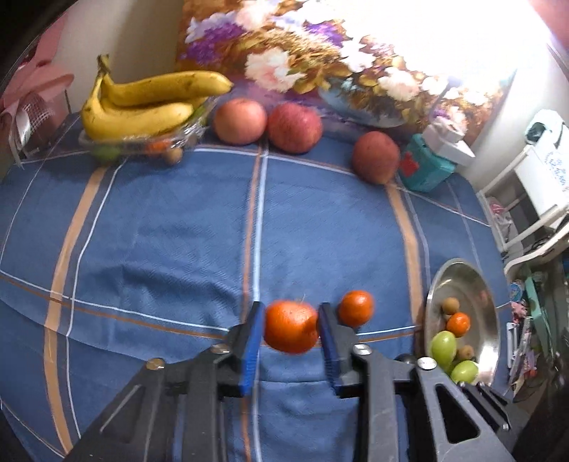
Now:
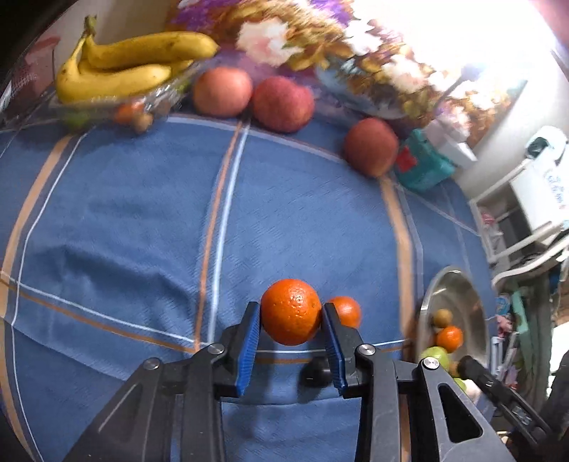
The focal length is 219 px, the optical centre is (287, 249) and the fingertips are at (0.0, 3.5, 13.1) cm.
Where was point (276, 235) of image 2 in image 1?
[302, 244]
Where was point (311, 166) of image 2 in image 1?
[325, 181]
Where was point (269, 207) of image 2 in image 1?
[294, 221]
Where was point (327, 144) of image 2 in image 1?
[337, 160]
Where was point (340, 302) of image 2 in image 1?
[356, 295]
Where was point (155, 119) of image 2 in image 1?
[185, 151]
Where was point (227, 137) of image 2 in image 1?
[251, 162]
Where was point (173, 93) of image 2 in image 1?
[199, 129]
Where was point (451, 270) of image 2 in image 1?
[455, 262]
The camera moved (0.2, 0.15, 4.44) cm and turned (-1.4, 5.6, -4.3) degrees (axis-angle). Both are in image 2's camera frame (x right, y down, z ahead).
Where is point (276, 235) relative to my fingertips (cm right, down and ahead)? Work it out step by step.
Match in image 1: (302, 244)
Lens distortion: small
With the camera's turn undone = (302, 244) rotated by (1.4, -5.6, 4.3) degrees = (281, 239)
Parallax in x = 281 − 276 = 5 px, too small to triangulate
Estimated depth ≈ 18.9 cm
Right of the camera = (x − centre x) × depth / focal length = (276 − 287) × 18.9 / 219 = -0.9 cm
Down from the camera = (y − centre y) × depth / focal length = (235 − 249) × 18.9 / 219 = -1.2 cm
From the fingertips = (right, down, depth) − fingertips = (-0.9, -1.2, 18.9) − (0.0, 3.5, 13.1) = (-0.9, -4.7, 5.8) cm
Between the fingers? no
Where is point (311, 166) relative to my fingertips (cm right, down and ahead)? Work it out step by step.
Match in image 1: (325, 181)
Lens distortion: too large to triangulate
Estimated depth ≈ 24.0 cm
Right of the camera ≈ 2.7 cm
Down from the camera ≈ -9.7 cm
From the fingertips = (right, down, depth) − fingertips = (2.7, -9.7, 24.0) − (0.0, 3.5, 13.1) = (2.7, -13.2, 10.9) cm
Between the fingers? no
